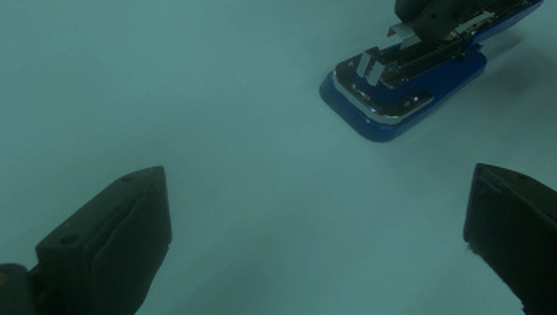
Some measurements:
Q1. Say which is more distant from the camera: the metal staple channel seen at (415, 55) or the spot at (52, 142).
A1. The metal staple channel seen at (415, 55) lies farther out.

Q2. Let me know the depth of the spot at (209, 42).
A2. 9.4 inches from the camera.

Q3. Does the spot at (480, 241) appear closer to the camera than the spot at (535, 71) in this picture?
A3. yes

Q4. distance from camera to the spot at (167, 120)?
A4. The depth is 7.6 inches.

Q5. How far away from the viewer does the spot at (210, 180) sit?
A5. Estimated at 6.9 inches.

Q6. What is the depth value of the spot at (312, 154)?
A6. 7.6 inches, roughly.

